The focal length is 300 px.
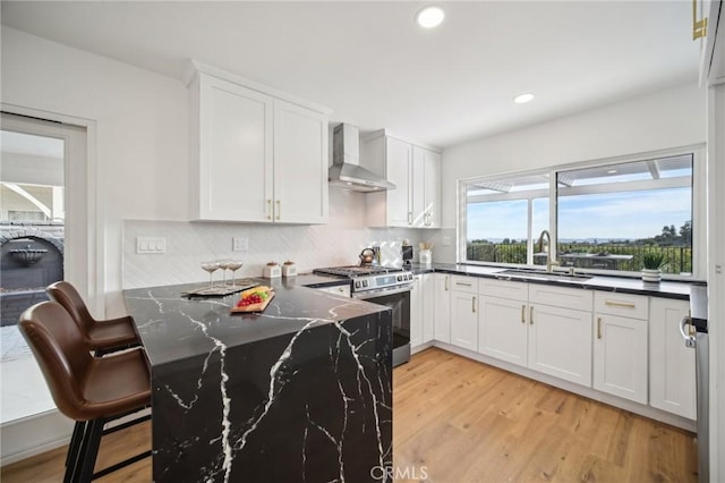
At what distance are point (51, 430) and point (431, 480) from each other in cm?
222

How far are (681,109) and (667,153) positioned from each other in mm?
320

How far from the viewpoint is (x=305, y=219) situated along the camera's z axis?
102 inches

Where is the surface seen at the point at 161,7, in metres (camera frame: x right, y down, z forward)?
(-1.01, -1.18, 1.51)

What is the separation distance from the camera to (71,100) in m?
1.83

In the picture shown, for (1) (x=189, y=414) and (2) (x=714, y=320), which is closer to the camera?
(1) (x=189, y=414)

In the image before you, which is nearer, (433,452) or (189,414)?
(189,414)

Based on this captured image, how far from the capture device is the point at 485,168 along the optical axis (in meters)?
3.45

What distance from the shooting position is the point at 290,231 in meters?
2.85

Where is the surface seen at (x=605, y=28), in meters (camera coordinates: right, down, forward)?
(1.34, -1.18, 1.66)

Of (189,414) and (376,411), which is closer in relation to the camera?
(189,414)

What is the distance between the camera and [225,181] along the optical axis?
2141 millimetres

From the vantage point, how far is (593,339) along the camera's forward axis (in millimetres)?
2273

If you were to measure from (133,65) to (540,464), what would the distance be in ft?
11.5

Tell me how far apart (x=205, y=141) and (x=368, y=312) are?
5.43 ft

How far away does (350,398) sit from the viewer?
48.2 inches

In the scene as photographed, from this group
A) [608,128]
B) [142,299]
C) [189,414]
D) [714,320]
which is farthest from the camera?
[608,128]

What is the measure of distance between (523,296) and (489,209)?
4.31ft

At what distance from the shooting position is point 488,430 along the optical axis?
1945mm

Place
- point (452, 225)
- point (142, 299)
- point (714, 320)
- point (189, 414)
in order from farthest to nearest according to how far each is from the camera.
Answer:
point (452, 225) → point (142, 299) → point (714, 320) → point (189, 414)

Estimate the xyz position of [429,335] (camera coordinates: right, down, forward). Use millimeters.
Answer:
(727, 1008, 3236)

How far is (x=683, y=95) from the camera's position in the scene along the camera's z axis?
7.38 feet

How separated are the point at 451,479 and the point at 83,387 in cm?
168
